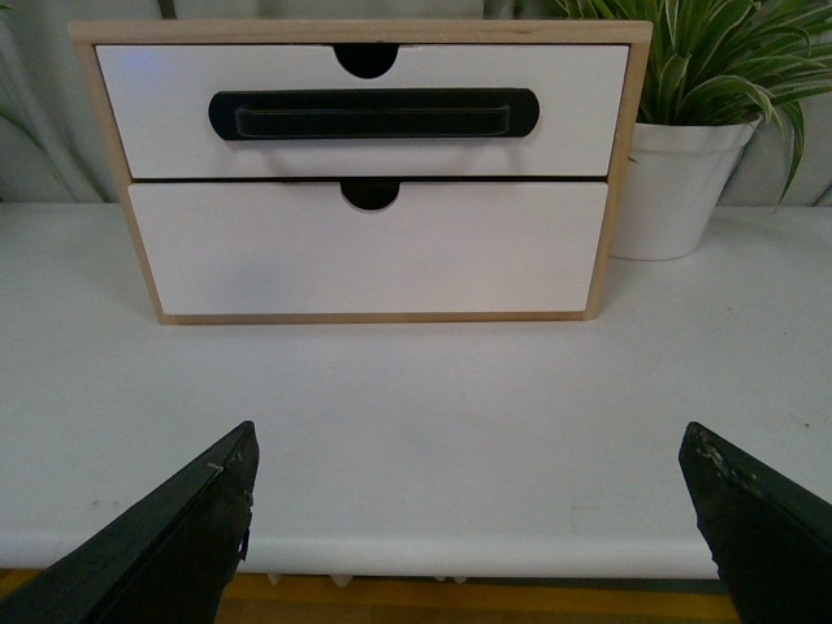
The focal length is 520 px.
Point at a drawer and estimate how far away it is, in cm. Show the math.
Pixel: (163, 87)
Edge pixels: (113, 111), (618, 111)
Size in the image = 618 - 113 = 505 px
Real size ≈ 31.6 cm
Depth = focal length × real size / size in the image = 520 × 31.6 / 505 = 32.5 cm
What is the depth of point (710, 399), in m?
0.34
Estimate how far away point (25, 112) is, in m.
0.59
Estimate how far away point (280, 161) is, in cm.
33.4
